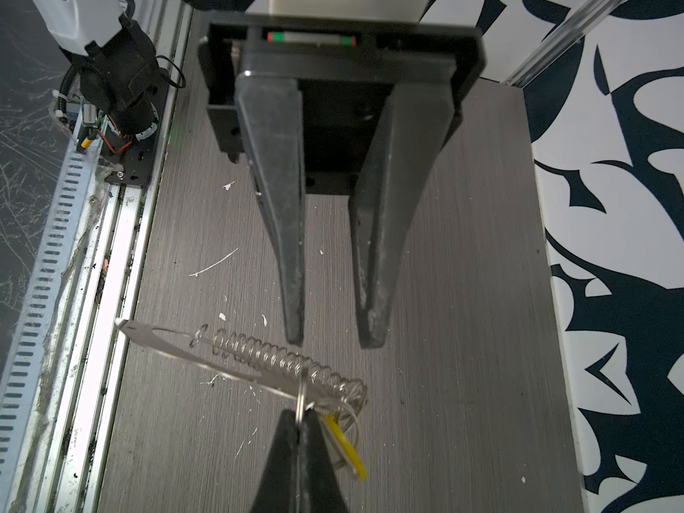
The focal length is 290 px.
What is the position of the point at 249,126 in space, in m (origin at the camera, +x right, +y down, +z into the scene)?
(-0.030, -0.038, 0.087)

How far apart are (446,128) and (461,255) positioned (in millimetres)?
487

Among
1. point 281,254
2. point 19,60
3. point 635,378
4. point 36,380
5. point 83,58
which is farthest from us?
point 635,378

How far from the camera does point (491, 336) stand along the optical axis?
0.534 meters

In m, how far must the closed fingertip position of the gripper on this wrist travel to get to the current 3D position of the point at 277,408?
0.336

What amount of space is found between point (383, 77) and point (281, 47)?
1.37 inches

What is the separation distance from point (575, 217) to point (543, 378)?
11.40 inches

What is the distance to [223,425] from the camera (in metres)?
0.358

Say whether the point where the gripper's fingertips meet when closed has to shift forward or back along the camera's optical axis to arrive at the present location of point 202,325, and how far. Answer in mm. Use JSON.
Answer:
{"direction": "forward", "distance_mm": 282}

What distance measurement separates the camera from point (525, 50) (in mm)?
705

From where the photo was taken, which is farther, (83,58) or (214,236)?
(214,236)

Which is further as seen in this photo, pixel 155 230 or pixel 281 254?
pixel 155 230

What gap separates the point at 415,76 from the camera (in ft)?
0.326

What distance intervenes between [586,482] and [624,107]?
594mm

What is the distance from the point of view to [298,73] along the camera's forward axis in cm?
9.1

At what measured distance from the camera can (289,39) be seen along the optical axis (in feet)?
0.314

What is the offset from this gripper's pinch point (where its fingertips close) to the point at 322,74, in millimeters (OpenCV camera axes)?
(9, -106, 1)

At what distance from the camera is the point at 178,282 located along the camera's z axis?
0.377 meters

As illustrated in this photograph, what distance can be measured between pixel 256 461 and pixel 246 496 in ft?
0.127

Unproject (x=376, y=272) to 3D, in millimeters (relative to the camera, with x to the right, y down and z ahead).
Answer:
(10, 5, 98)

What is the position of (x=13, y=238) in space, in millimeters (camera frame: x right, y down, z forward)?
(-433, -23, 314)

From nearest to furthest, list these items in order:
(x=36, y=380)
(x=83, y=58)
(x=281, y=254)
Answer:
1. (x=281, y=254)
2. (x=83, y=58)
3. (x=36, y=380)

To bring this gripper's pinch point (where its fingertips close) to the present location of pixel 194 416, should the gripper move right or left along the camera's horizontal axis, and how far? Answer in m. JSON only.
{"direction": "left", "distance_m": 0.177}

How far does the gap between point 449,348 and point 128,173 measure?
563 millimetres

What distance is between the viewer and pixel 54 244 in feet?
1.085

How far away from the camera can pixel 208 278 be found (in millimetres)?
393

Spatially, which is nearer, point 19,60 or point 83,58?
point 83,58
